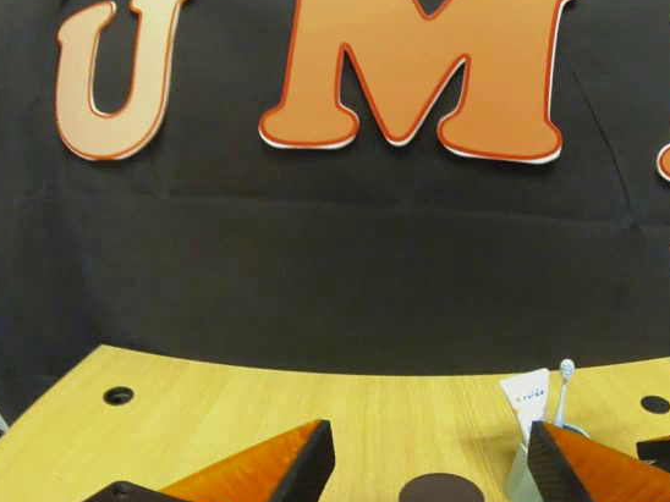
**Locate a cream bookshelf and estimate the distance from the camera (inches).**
No cream bookshelf in this image.

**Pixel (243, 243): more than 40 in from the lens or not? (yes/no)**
No.

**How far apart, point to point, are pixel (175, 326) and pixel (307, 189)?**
14.3 in.

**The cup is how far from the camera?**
12.6 in.

